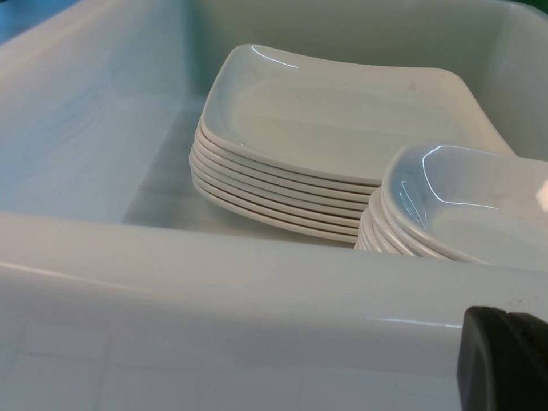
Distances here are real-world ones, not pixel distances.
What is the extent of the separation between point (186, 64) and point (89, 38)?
0.830ft

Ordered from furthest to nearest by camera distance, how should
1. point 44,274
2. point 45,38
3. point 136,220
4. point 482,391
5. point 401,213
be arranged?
point 136,220 → point 45,38 → point 401,213 → point 44,274 → point 482,391

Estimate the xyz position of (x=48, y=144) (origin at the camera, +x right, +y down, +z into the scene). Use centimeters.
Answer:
(-11.6, -3.1, 27.8)

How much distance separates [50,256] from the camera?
12.9 cm

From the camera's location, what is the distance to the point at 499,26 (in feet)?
1.814

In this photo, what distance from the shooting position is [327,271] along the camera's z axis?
13.4cm

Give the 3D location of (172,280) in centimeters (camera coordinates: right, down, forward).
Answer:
(-2.5, 1.8, 12.8)

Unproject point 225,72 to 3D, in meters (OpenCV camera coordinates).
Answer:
(-0.041, -0.114, 0.446)

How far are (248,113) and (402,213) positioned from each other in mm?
227

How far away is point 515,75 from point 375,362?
1.544ft

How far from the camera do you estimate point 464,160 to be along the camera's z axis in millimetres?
301

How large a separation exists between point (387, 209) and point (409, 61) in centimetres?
39.5

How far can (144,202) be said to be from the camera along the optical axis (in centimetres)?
42.0

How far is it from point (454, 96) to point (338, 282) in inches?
15.97

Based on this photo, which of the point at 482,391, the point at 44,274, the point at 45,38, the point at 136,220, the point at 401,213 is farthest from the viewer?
the point at 136,220

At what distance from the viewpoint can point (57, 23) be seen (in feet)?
1.017

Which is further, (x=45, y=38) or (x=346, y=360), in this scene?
(x=45, y=38)

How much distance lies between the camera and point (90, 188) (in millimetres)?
338

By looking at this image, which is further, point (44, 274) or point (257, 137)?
point (257, 137)

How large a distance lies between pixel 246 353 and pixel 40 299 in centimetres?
5.1

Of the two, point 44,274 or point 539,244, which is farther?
point 539,244

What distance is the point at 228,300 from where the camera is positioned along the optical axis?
0.126 meters

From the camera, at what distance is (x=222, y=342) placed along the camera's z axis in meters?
0.129
